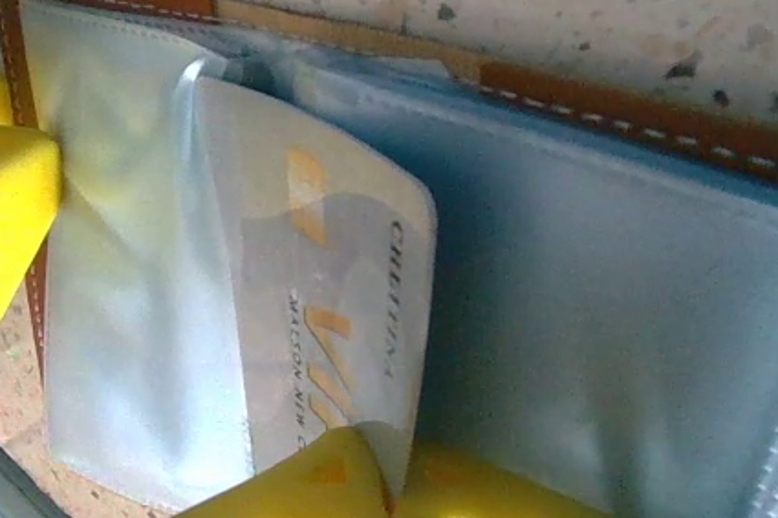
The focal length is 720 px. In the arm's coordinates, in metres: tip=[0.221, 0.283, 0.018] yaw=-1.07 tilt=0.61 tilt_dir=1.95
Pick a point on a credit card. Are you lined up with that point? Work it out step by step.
Credit card: pixel (334, 271)
Spot straight below the gripper: (440, 420)
Error right in the picture ≈ -0.008 m
Error up in the picture ≈ 0.027 m
Picture right, in the arm's axes = (cos(yaw), sin(yaw)) = (cos(-1.07), sin(-1.07)) = (0.480, -0.877)
Picture up, in the arm's axes = (-sin(yaw), cos(yaw)) = (0.877, 0.480)
Move = error right × picture right + error up × picture up = -0.008 × (0.480, -0.877) + 0.027 × (0.877, 0.480) = (0.020, 0.020) m
New position = tip + move = (0.221, 0.283) + (0.020, 0.020) = (0.241, 0.303) m
Length of the move = √(0.020² + 0.020²) = 0.028 m
Lined up (within 0.02 m)? 0.028 ≥ 0.02, so no
